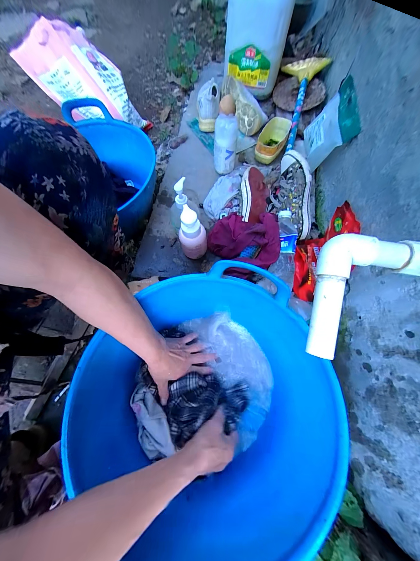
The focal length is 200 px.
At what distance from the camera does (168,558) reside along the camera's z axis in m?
0.256

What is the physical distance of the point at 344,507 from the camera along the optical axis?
31.0cm

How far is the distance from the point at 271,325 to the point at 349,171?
17.90 inches

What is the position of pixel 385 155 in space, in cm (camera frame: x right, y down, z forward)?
(34.2, -24.2, 38.4)

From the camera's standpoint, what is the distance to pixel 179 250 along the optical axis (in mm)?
569

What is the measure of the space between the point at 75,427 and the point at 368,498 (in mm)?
462

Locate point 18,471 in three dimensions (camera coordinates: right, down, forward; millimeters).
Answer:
(-384, 383, 396)

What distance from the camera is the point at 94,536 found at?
0.188 meters

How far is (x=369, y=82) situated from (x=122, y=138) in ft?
2.219

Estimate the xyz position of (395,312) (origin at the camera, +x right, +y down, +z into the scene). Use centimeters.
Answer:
(29.0, 5.0, 30.9)

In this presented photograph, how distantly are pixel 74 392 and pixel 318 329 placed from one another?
0.347 m

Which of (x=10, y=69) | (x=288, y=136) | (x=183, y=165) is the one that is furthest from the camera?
(x=10, y=69)

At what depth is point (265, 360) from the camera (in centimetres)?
44.0

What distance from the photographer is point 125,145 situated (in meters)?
0.645

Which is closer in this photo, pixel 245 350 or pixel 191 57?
pixel 245 350

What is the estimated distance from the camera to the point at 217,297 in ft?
1.322

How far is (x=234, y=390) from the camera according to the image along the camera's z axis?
0.423 meters

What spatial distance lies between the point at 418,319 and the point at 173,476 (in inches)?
15.49

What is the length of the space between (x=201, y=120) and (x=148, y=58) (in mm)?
829

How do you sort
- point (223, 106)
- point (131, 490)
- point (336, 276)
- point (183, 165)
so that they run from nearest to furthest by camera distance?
point (336, 276) < point (131, 490) < point (223, 106) < point (183, 165)

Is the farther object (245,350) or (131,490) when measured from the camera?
(245,350)

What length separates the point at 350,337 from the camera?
39.9cm

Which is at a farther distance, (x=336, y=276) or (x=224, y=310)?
(x=224, y=310)
